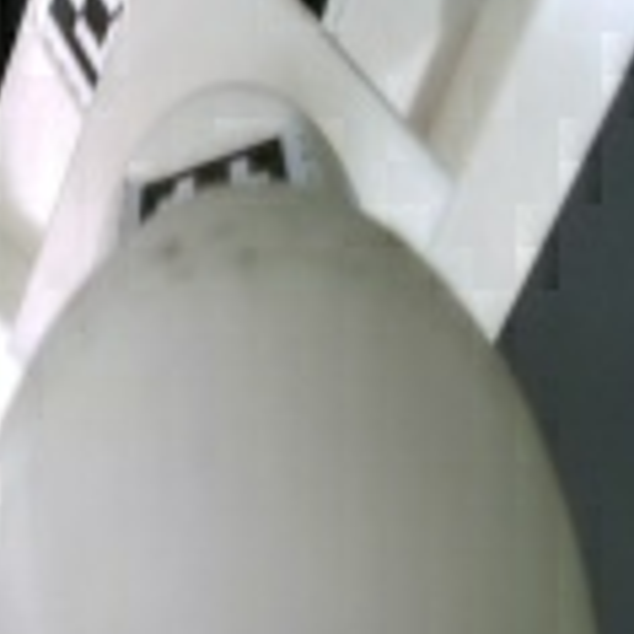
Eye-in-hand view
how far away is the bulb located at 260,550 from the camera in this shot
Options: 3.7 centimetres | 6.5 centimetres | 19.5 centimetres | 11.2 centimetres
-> 6.5 centimetres
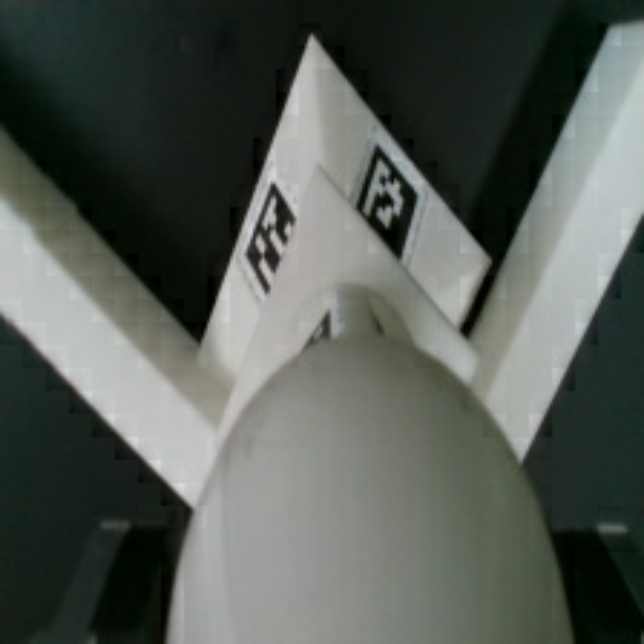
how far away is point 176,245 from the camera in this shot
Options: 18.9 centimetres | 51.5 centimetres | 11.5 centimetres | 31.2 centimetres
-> 18.9 centimetres
